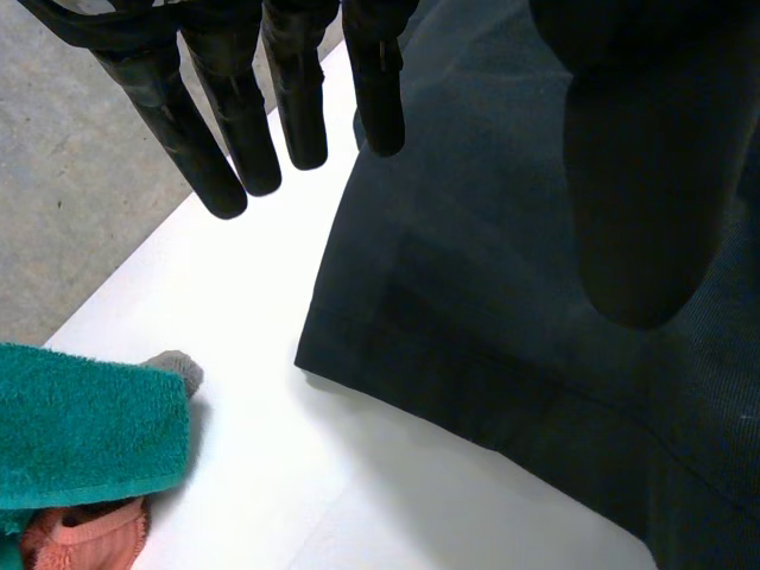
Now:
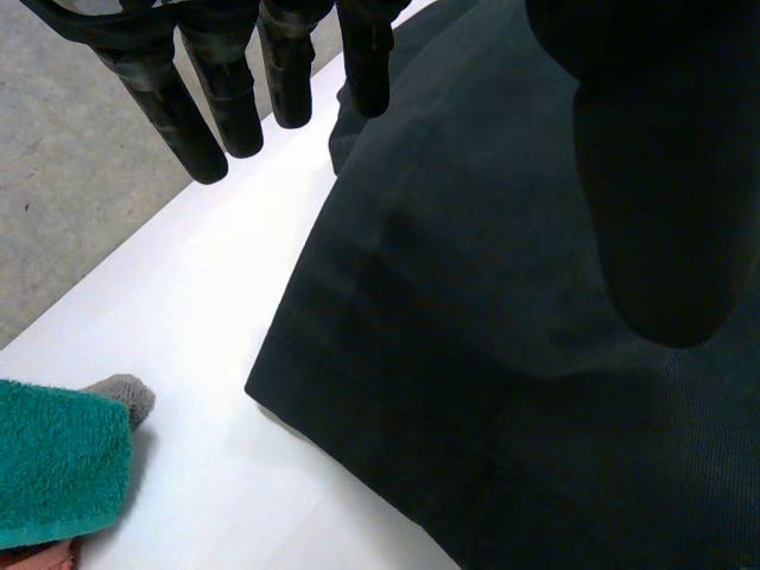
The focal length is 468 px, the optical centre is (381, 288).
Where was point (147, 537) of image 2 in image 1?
[212, 493]
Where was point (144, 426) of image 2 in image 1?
[196, 398]
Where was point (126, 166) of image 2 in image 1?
[149, 159]
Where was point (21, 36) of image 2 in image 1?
[45, 37]
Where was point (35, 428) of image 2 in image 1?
[104, 397]
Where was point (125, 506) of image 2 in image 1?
[187, 468]
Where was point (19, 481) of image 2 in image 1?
[95, 445]
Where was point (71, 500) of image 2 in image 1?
[142, 461]
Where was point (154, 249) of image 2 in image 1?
[184, 238]
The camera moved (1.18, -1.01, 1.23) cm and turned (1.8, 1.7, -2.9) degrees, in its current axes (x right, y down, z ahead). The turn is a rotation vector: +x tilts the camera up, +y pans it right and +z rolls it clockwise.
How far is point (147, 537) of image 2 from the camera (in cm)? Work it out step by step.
Same point in image 1: (212, 493)
Lens distortion: small
Without the rotation = (212, 493) rotated by (-1.8, -1.7, 2.9) degrees = (183, 504)
Shift in x = 183 - 147 = 36 px
Pixels from centre = 183 - 381 = -198 px
Depth = (focal length · move right - pixels from centre · move ahead) / shift = (468 · 1.18 - (-198) · 1.23) / 36 = (552.24 - (-243.54)) / 36 = 795.78 / 36 = 22.1 cm
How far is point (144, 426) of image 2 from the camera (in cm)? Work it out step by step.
Same point in image 1: (196, 398)
Lens distortion: small
Without the rotation = (196, 398) rotated by (-1.8, -1.7, 2.9) degrees = (172, 405)
Shift in x = 172 - 144 = 28 px
Pixels from centre = 172 - 381 = -209 px
Depth = (focal length · move right - pixels from centre · move ahead) / shift = (468 · 1.18 - (-209) · 1.23) / 28 = (552.24 - (-257.07)) / 28 = 809.31 / 28 = 28.9 cm
